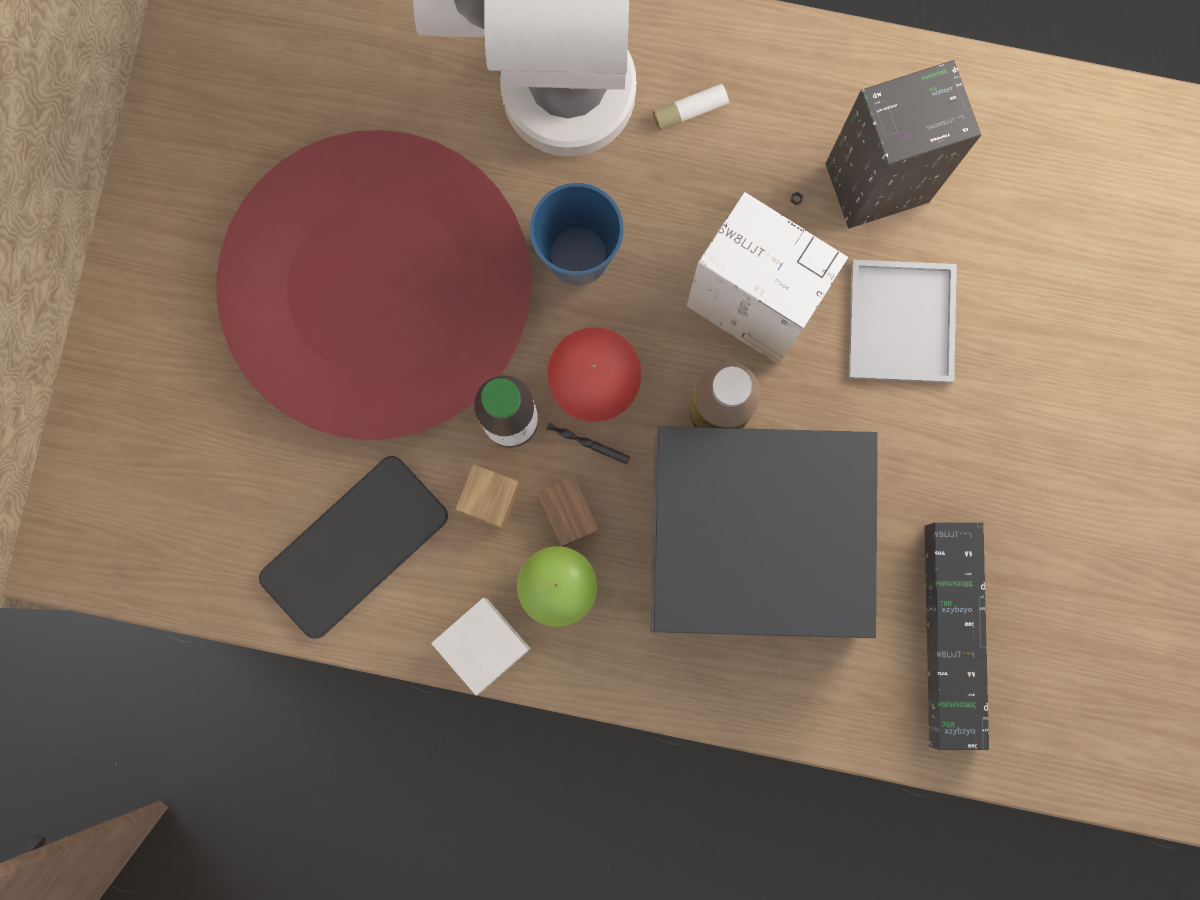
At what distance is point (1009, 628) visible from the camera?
1385 millimetres

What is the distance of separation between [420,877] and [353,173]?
1044mm

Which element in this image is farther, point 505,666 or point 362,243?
point 362,243

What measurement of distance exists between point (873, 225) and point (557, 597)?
42.8cm

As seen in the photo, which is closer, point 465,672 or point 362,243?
point 465,672

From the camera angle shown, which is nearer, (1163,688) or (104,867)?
(1163,688)

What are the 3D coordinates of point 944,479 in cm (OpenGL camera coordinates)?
(29.5, -2.5, -139.8)

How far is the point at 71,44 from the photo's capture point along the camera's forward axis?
1.294 m

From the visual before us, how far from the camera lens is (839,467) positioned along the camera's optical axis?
1.303m

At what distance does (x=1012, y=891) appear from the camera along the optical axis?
2096 millimetres

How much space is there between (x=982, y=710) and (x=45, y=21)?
914 millimetres

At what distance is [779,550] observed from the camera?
129.6cm

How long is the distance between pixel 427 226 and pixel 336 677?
88.2 centimetres

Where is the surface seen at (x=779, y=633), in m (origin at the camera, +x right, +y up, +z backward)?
(0.142, -0.145, -1.289)

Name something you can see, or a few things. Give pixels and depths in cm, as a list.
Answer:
- box [901, 143]: 122.6 cm
- bottle [506, 411]: 126.3 cm

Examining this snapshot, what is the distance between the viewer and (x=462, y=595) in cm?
138.8

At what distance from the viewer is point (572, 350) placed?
4.405 feet

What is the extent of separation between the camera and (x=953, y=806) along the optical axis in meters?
2.108
